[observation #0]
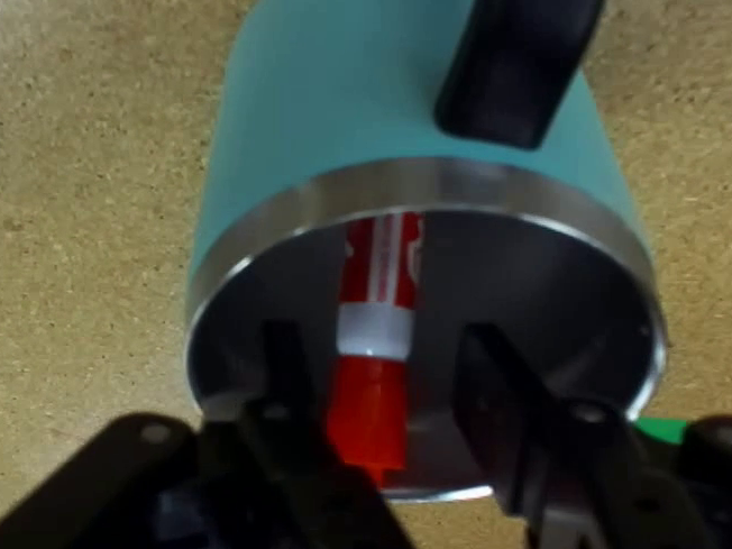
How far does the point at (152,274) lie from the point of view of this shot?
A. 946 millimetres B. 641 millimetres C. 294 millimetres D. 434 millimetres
C.

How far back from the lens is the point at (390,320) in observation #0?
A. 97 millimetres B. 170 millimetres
B.

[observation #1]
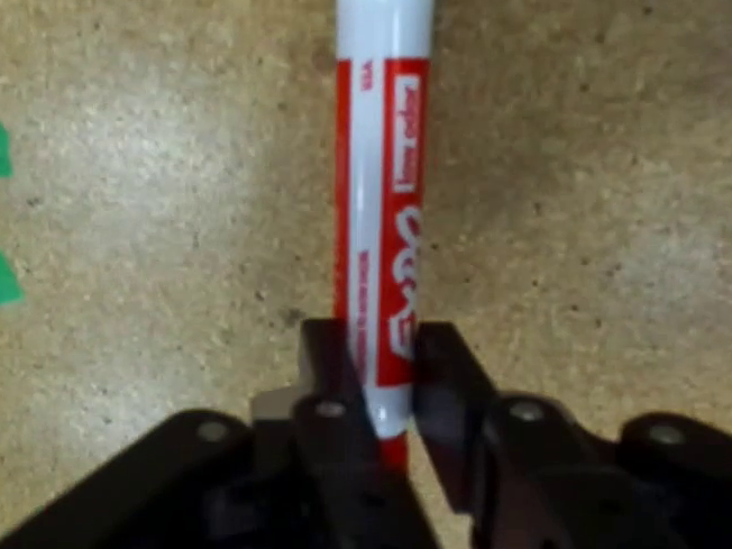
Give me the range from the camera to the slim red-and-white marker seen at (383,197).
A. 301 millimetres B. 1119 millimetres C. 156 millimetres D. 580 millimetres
C.

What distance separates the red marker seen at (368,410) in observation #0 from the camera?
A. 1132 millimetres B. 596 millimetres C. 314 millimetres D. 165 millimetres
D.

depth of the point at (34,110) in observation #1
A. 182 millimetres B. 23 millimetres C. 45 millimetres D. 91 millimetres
A.

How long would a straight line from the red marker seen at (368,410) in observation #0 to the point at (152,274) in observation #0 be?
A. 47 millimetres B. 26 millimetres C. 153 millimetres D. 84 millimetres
C.

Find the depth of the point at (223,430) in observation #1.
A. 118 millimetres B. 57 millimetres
A.

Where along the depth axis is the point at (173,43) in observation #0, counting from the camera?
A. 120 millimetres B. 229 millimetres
B.

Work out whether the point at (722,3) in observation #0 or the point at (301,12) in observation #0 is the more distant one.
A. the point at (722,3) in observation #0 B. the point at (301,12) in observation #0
A.

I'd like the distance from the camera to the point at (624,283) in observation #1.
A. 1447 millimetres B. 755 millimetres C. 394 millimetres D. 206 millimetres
D.

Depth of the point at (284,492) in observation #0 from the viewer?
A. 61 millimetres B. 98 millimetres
B.

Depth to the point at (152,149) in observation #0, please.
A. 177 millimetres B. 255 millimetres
B.

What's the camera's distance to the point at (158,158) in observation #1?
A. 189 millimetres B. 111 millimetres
A.

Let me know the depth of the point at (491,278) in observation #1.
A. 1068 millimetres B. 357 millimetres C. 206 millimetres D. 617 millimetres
C.

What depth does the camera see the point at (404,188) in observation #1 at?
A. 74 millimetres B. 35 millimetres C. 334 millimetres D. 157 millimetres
D.

